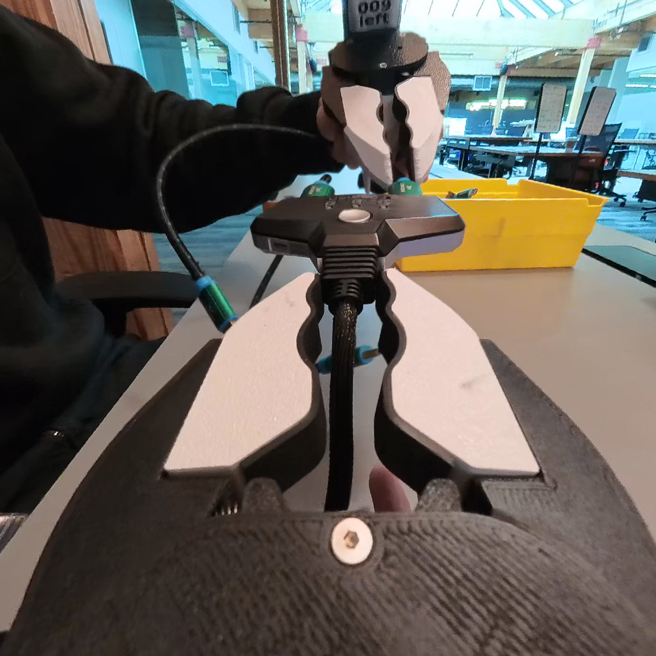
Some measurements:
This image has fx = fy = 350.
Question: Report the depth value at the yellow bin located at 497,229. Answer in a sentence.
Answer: Relative to the camera, the yellow bin located at 497,229 sits at a depth of 44.4 cm.

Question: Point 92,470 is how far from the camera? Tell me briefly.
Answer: Measured from the camera, point 92,470 is 6.8 cm away.

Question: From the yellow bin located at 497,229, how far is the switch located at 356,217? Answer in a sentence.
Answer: A straight line from the yellow bin located at 497,229 to the switch located at 356,217 would be 37.4 cm long.

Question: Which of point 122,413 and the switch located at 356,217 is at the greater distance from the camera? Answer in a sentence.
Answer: Comparing the switch located at 356,217 and point 122,413, the more distant object is point 122,413.

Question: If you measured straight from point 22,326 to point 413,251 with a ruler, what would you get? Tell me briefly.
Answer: As the crow flies, point 22,326 to point 413,251 is 32.6 cm.

